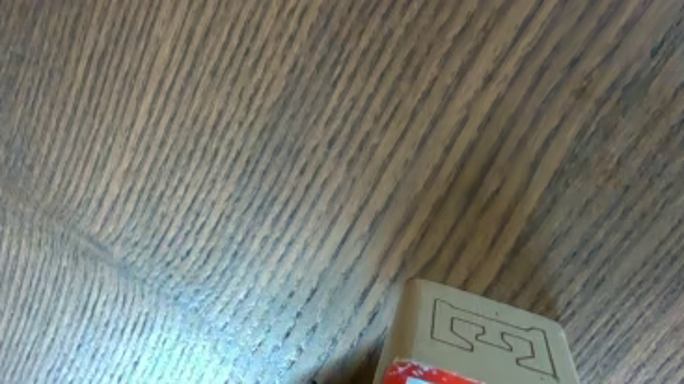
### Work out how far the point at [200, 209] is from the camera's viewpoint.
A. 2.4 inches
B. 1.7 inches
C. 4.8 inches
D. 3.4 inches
C

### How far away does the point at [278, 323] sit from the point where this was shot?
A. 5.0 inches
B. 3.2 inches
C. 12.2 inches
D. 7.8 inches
A

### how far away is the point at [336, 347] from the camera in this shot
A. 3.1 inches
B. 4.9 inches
B

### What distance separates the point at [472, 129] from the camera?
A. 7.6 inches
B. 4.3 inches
B

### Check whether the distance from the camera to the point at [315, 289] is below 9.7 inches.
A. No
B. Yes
B

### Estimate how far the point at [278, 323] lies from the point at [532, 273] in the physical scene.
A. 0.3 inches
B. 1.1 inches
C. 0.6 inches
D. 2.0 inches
D

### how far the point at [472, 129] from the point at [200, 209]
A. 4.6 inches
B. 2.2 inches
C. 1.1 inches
B

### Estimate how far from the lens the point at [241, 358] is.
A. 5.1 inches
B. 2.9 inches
A

